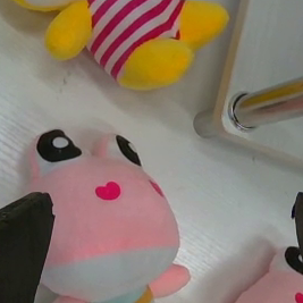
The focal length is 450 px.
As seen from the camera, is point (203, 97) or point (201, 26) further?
point (203, 97)

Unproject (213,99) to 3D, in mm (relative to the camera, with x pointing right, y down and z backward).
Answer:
(57, -47, -397)

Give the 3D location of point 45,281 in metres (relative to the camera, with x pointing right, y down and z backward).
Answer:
(-0.063, 0.078, -0.273)

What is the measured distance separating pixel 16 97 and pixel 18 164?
0.050 m

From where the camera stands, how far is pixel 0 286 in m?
0.114

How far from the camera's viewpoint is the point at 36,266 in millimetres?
141

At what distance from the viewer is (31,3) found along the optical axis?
305 mm

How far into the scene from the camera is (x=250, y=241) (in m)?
0.400

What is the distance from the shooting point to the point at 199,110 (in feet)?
1.283

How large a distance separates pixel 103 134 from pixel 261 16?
0.155 m

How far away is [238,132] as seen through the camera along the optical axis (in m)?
0.329

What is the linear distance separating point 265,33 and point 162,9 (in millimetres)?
83

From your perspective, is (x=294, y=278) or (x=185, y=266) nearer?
(x=294, y=278)

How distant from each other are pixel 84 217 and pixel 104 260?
2.8 centimetres

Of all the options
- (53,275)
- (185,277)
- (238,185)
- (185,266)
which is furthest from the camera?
(238,185)

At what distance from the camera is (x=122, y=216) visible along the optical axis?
270 mm

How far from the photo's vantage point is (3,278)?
0.115m
